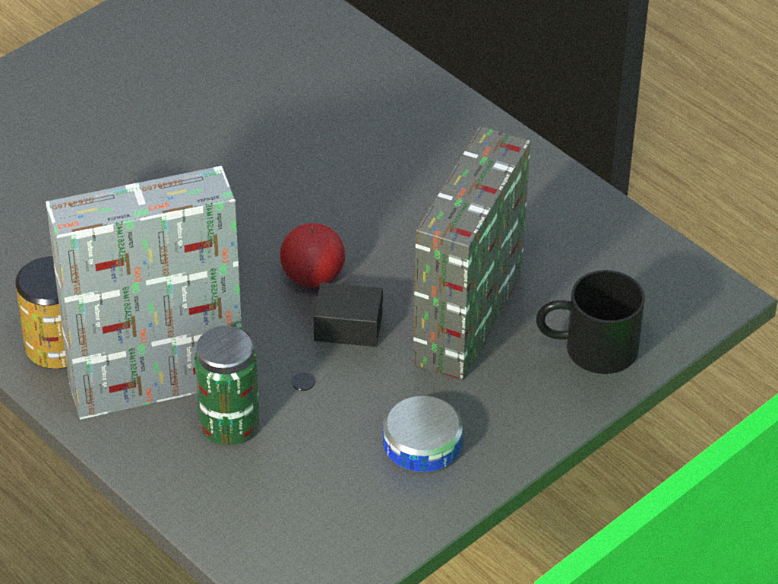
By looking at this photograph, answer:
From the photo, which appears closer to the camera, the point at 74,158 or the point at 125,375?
the point at 125,375

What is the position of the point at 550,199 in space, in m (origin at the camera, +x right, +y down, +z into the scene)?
(0.192, -0.110, 2.874)

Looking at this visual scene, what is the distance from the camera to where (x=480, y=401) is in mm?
2649

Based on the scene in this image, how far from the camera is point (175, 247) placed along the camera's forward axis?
8.159 ft

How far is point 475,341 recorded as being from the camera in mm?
2673

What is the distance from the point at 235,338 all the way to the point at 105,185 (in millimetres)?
427

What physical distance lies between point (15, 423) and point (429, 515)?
1200 millimetres

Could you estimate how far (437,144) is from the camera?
293.9 cm

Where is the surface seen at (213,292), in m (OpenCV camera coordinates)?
(-0.185, 0.000, 2.550)

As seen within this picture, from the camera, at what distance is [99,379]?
2589 millimetres

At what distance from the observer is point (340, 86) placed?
9.885 ft

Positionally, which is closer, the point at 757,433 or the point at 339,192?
the point at 757,433

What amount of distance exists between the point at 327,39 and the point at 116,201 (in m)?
0.686

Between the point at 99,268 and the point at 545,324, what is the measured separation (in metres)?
0.517

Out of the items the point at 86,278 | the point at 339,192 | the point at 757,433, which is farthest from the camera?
the point at 339,192

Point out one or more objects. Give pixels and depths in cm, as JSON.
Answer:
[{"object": "box", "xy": [469, 252], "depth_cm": 253.2}]

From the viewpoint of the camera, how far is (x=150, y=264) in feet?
8.178

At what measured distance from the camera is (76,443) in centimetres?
260.2
